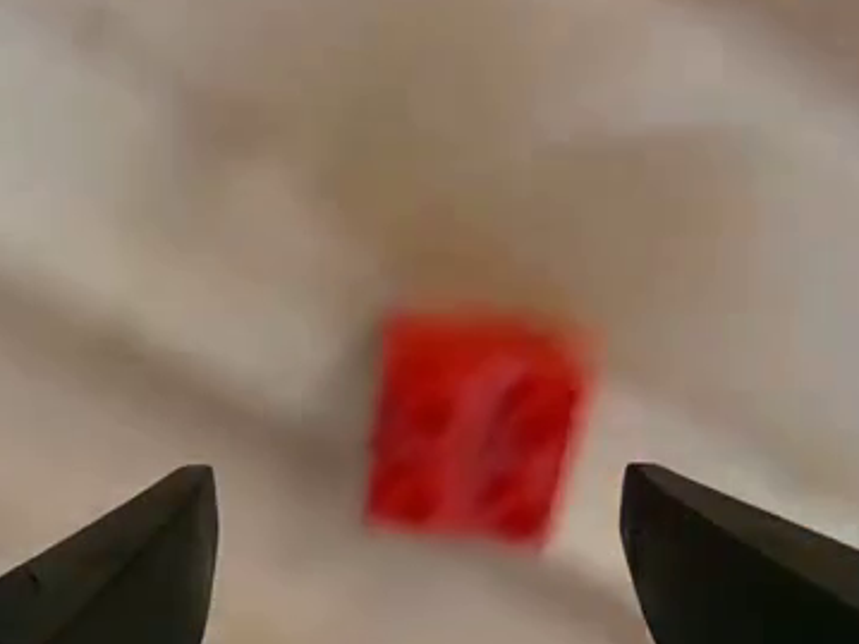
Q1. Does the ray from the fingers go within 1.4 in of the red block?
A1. yes

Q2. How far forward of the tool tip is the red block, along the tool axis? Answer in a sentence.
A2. The gripper's remaining advance to be level with the red block is 0.6 in.

